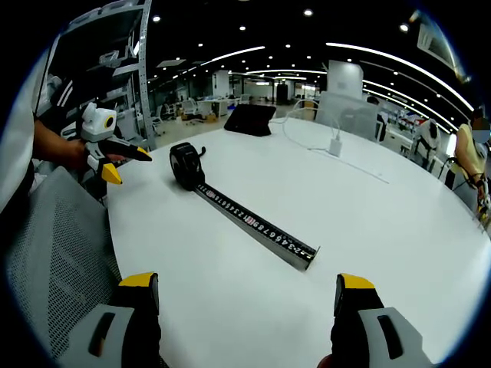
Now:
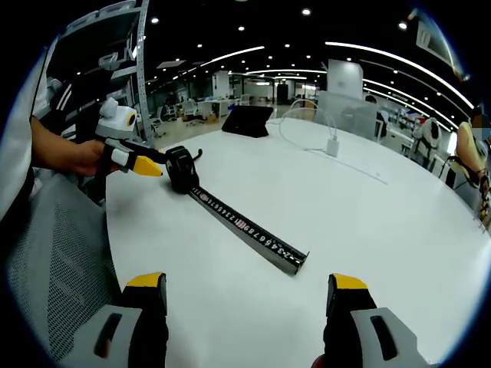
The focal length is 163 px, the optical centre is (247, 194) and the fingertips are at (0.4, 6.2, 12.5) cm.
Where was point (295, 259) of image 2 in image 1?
[306, 254]
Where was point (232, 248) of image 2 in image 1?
[239, 244]
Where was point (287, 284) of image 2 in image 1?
[297, 279]
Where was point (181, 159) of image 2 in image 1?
[187, 156]
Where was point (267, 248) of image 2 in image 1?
[277, 244]
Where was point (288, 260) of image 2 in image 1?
[299, 255]
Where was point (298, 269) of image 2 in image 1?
[309, 264]
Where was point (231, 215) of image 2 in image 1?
[239, 212]
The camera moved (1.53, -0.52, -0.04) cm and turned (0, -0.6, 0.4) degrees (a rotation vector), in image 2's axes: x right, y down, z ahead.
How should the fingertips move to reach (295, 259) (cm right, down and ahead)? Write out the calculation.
Same point in image 1: (306, 254)
Lens distortion: too large to triangulate
Depth ≈ 17.1 cm
Right of the camera ≈ 5.5 cm
Down from the camera ≈ 7.4 cm
From the fingertips = (right, down, depth) − fingertips = (5.5, 7.4, 17.1) − (0.4, 6.2, 12.5) = (5.1, 1.2, 4.6) cm
Between the fingers? no
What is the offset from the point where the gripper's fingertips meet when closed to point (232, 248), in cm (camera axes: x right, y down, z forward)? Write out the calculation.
Same point in image 1: (239, 244)
Lens distortion: too large to triangulate
Depth ≈ 20.5 cm
Right of the camera ≈ -2.1 cm
Down from the camera ≈ 7.0 cm
From the fingertips = (right, down, depth) − fingertips = (-2.1, 7.0, 20.5) − (0.4, 6.2, 12.5) = (-2.5, 0.8, 8.0) cm
Between the fingers? no
